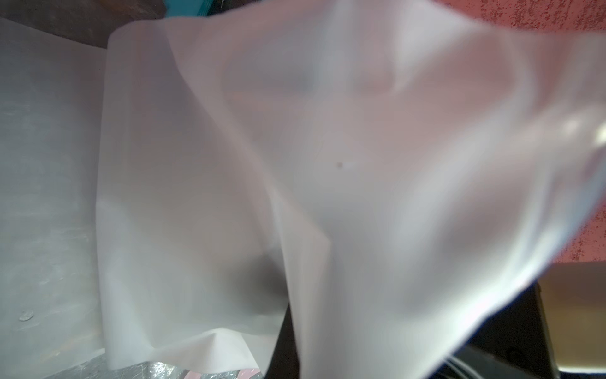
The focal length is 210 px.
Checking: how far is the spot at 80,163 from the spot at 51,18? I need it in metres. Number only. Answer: 0.099
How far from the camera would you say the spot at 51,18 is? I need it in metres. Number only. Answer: 0.155
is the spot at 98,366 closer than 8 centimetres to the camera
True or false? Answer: false
